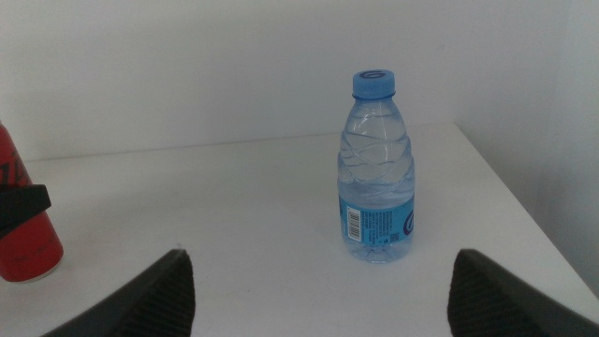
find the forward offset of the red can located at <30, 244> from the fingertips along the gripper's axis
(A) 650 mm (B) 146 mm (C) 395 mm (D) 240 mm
(D)
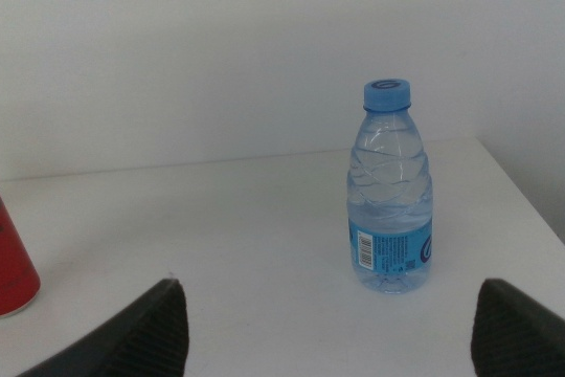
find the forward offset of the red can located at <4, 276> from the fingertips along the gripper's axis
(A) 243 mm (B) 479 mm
(A)
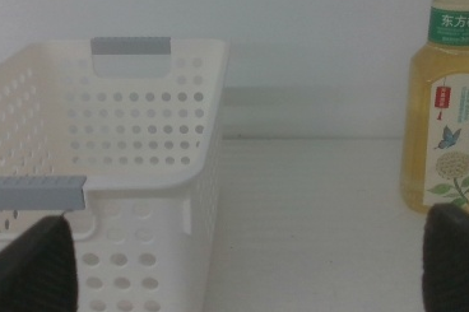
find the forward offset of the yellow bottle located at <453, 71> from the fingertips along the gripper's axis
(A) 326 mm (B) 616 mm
(A)
